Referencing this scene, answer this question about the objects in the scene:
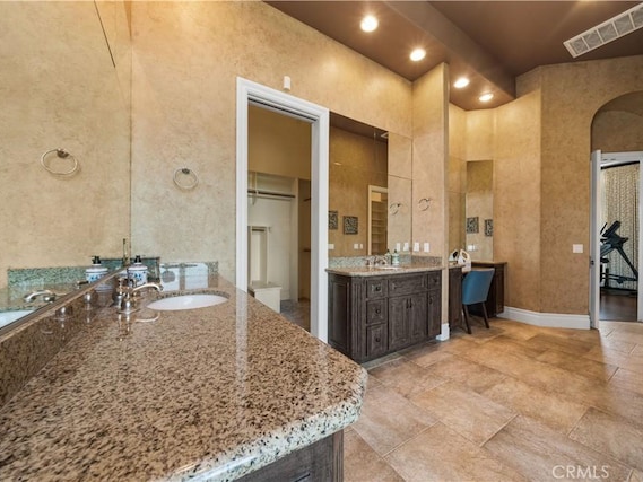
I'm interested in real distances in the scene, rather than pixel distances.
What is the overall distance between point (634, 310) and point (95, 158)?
22.9ft

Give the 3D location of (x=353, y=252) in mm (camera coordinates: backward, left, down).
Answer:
(-3148, -374, 129)

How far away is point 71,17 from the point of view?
1.14 meters

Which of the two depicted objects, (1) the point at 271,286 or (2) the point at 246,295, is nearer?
(2) the point at 246,295

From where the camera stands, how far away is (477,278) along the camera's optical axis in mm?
3318

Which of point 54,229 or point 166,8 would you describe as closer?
point 54,229

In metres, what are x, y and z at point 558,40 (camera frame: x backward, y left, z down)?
(-3.04, -2.76, -2.34)

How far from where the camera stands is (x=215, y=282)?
182 centimetres

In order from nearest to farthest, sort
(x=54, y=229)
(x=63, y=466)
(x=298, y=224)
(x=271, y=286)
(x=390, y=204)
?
1. (x=63, y=466)
2. (x=54, y=229)
3. (x=390, y=204)
4. (x=271, y=286)
5. (x=298, y=224)

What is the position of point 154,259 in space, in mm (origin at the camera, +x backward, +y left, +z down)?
(-1871, 1094, 119)

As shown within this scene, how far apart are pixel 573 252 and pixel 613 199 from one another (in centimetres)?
420

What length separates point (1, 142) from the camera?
79cm

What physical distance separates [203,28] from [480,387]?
3.49 metres

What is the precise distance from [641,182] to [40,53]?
6172 mm

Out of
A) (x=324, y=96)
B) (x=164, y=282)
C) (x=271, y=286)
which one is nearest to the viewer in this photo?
(x=164, y=282)

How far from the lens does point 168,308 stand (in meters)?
1.41

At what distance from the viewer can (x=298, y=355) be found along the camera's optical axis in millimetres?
648

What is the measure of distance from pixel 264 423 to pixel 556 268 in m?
4.55

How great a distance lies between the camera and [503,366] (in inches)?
94.9

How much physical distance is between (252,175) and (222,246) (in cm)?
297

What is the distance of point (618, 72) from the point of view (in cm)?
334

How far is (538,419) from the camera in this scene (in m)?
1.68

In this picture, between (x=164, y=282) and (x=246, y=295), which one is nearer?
(x=246, y=295)
